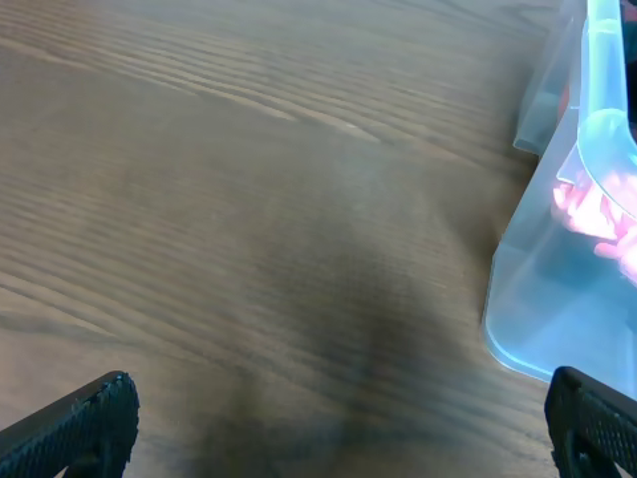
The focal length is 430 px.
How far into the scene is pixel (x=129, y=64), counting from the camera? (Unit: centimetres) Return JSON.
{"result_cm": 33}
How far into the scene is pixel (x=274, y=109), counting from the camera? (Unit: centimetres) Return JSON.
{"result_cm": 31}
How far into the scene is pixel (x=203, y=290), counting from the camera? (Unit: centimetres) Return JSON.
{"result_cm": 23}
